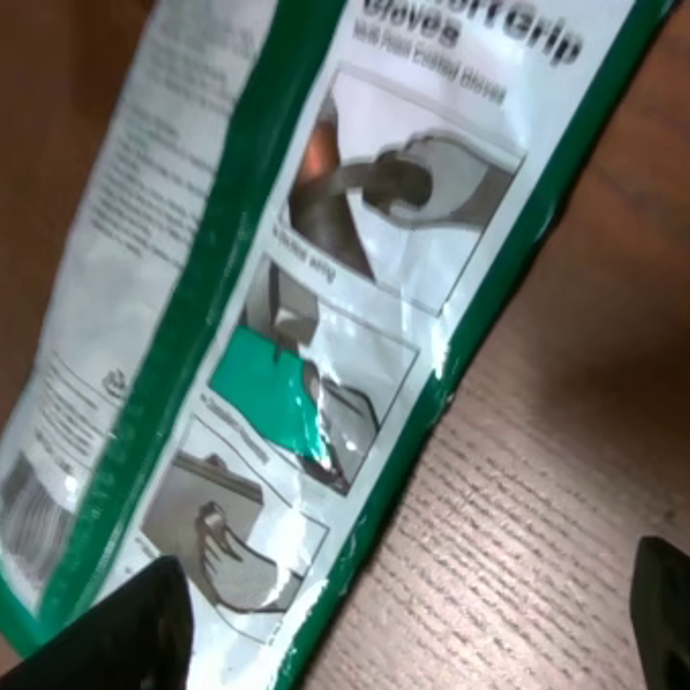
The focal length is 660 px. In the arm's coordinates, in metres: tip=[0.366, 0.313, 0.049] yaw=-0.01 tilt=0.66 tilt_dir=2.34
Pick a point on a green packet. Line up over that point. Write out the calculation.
Green packet: at (349, 143)
Where the gripper would land: (521, 527)
Offset right in the picture ≈ -0.034 m
Offset up in the picture ≈ 0.086 m
Picture right, in the arm's axes = (cos(yaw), sin(yaw)) = (cos(-0.01), sin(-0.01)) = (1.000, -0.010)
Picture up, in the arm's axes = (-sin(yaw), cos(yaw)) = (0.010, 1.000)
Move = offset right · picture right + offset up · picture up = -0.034 · (1.000, -0.010) + 0.086 · (0.010, 1.000) = (-0.033, 0.086) m
Target = tip + move = (0.366, 0.313) + (-0.033, 0.086) = (0.333, 0.399) m
Distance to move = √((-0.033)² + 0.086²) = 0.092 m
Lined up before the move (within 0.02 m)? 0.092 ≥ 0.02, so no
